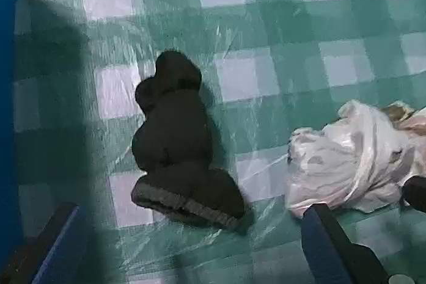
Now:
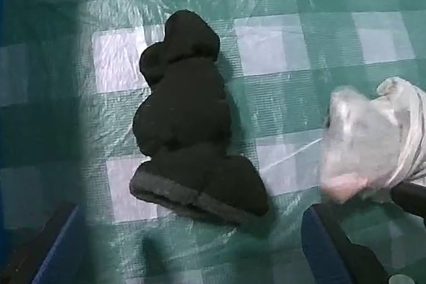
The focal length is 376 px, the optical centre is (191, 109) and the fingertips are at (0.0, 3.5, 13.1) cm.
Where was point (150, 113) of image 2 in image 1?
[146, 136]
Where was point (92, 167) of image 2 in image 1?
[98, 182]
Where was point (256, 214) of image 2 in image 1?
[235, 217]
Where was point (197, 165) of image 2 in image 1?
[186, 178]
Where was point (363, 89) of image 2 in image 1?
[327, 109]
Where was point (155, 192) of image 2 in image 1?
[152, 199]
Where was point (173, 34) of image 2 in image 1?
[163, 71]
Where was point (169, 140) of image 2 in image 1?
[163, 158]
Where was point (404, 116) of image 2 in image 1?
[358, 139]
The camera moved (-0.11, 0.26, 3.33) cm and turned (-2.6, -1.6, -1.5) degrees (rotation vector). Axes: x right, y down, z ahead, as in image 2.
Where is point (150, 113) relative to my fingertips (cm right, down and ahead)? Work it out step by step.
Match in image 1: (146, 136)
Lens distortion: small
Without the rotation = (146, 136) rotated by (2.6, 1.6, 1.5) degrees = (156, 118)
Shift in x = 156 − 150 = 6 px, too small to triangulate
Estimated depth ≈ 13.8 cm
Right of the camera = (x − centre x) × depth ÷ focal length = (150 − 191) × 13.8 ÷ 376 = -1.5 cm
Down from the camera = (y − centre y) × depth ÷ focal length = (113 − 109) × 13.8 ÷ 376 = 0.1 cm
From the fingertips = (right, down, depth) − fingertips = (-1.5, 0.1, 13.8) − (0.0, 3.5, 13.1) = (-1.5, -3.4, 0.7) cm
Between the fingers? no
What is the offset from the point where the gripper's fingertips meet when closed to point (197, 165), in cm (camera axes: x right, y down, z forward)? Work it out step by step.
Match in image 1: (186, 178)
Lens distortion: small
Without the rotation = (186, 178) rotated by (2.6, 1.6, 1.5) degrees = (195, 160)
Shift in y = 160 − 165 = -5 px, too small to triangulate
Estimated depth ≈ 12.5 cm
Right of the camera = (x − centre x) × depth ÷ focal length = (197 − 191) × 12.5 ÷ 376 = 0.2 cm
Down from the camera = (y − centre y) × depth ÷ focal length = (165 − 109) × 12.5 ÷ 376 = 1.9 cm
From the fingertips = (right, down, depth) − fingertips = (0.2, 1.9, 12.5) − (0.0, 3.5, 13.1) = (0.2, -1.6, -0.6) cm
Between the fingers? maybe
